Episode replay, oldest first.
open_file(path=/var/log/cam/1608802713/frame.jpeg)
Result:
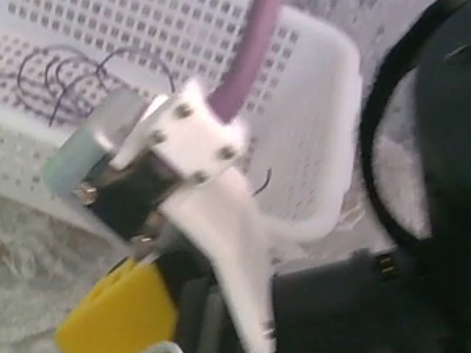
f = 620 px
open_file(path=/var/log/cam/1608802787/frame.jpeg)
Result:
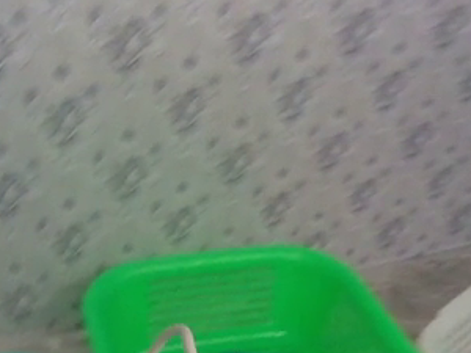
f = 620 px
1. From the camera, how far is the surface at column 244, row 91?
60.9 cm
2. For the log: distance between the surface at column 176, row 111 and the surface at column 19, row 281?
23.0 cm
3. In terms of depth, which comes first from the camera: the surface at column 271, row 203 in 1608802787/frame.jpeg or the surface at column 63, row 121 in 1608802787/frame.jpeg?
the surface at column 63, row 121 in 1608802787/frame.jpeg
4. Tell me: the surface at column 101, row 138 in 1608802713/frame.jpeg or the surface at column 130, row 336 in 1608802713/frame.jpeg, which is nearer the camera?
the surface at column 101, row 138 in 1608802713/frame.jpeg
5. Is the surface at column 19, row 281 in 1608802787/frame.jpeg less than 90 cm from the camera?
yes
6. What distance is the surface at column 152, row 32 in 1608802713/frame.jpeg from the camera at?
54.9 cm
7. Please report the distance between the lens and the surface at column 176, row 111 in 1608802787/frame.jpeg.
58.7 cm
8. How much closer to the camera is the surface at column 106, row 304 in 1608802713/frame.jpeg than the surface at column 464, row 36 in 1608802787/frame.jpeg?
45.5 cm
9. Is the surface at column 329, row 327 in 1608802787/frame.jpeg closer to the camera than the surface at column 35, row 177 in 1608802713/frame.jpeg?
no
